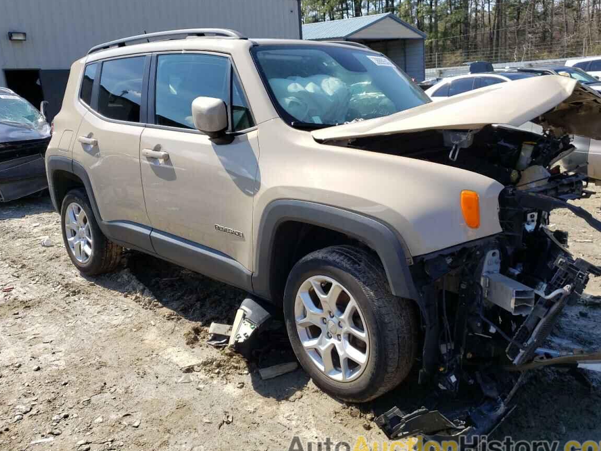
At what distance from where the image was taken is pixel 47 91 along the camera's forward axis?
1558cm

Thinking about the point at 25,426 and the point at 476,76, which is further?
the point at 476,76

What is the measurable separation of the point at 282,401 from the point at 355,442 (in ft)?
1.75

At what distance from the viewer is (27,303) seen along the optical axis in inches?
183

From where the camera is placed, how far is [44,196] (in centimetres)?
928

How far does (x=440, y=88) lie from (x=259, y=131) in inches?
384

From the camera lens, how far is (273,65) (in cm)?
337

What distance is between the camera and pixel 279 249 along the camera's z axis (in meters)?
3.09

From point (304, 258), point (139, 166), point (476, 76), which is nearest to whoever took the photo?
point (304, 258)

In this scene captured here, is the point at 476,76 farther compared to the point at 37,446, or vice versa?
the point at 476,76

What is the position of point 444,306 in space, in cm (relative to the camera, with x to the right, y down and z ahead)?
(69, 39, 259)

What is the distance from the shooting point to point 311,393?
3149mm

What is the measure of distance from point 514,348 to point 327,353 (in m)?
0.96

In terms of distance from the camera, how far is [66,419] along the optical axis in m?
3.00

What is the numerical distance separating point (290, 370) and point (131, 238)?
1714 mm

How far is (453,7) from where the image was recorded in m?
47.7

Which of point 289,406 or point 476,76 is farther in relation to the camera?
point 476,76

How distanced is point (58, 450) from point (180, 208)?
62.5 inches

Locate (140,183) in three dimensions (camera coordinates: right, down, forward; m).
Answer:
(-1.15, -0.30, 3.92)

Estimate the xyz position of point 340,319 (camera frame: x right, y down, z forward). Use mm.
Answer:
(206, 492, 2812)

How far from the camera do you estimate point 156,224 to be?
394cm

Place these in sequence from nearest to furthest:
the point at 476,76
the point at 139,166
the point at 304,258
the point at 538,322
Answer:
the point at 538,322 → the point at 304,258 → the point at 139,166 → the point at 476,76

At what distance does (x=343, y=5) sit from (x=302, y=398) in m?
53.7
